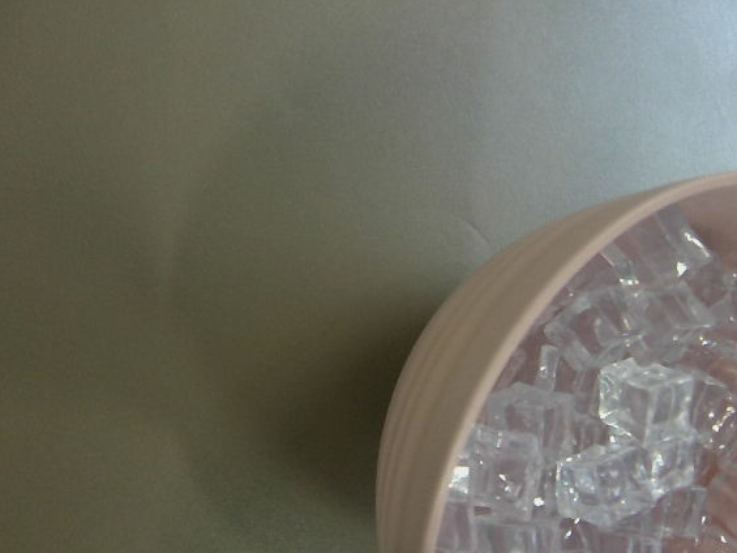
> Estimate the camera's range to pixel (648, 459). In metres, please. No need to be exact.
0.22 m
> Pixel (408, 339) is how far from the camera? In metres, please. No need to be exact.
0.24 m
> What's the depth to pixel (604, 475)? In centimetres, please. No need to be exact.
21 cm
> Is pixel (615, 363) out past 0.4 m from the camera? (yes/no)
no
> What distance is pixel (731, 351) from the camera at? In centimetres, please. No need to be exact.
23 cm
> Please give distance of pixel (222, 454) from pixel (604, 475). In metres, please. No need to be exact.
0.13 m
